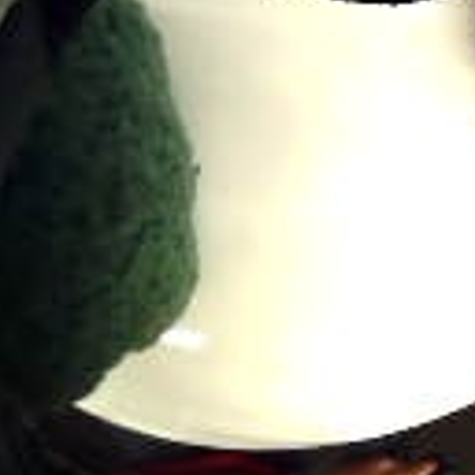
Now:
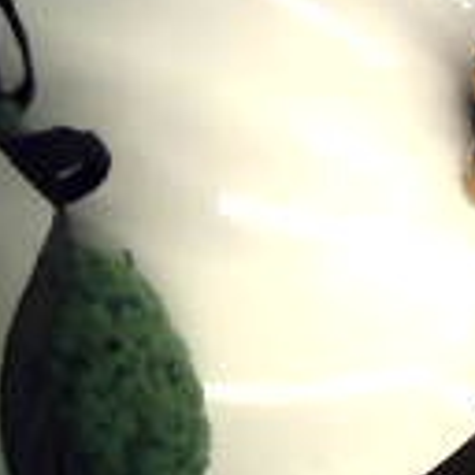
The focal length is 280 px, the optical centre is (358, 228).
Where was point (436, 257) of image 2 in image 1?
[464, 171]
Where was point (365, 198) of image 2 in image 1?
[387, 115]
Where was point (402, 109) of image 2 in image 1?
[416, 43]
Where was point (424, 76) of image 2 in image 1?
[435, 14]
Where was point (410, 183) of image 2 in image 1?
[430, 103]
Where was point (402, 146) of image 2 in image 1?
[420, 73]
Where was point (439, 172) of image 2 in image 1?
[461, 94]
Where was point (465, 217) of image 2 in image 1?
out of view
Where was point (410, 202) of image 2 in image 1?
[432, 119]
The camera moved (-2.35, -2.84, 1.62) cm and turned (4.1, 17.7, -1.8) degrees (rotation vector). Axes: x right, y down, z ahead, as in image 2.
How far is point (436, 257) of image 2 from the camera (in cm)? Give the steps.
In image 1: (464, 171)
Lens distortion: too large to triangulate
Estimated depth ~ 11.6 cm
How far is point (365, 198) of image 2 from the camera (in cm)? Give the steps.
In image 1: (387, 115)
Lens distortion: too large to triangulate
Estimated depth ~ 9.5 cm
